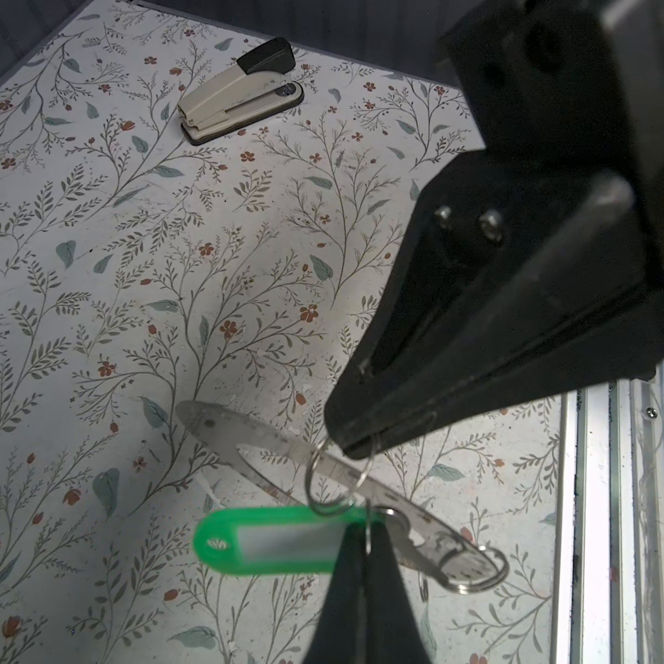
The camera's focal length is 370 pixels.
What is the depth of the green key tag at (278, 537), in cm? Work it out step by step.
Real span ≈ 1.6 cm
Opposite edges: (278, 507), (280, 574)
Span in pixels = √((280 - 278)² + (574 - 507)²) = 67 px
Depth = focal length × real span / span in pixels = 370 × 1.6 / 67 = 8.8 cm
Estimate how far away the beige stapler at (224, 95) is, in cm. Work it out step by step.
Real span ≈ 14.0 cm
Opposite edges: (182, 113), (293, 68)
Span in pixels = √((293 - 182)² + (113 - 68)²) = 120 px
Depth = focal length × real span / span in pixels = 370 × 14.0 / 120 = 43.2 cm
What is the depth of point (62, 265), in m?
0.363
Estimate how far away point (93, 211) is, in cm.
39.2
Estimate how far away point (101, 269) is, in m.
0.365
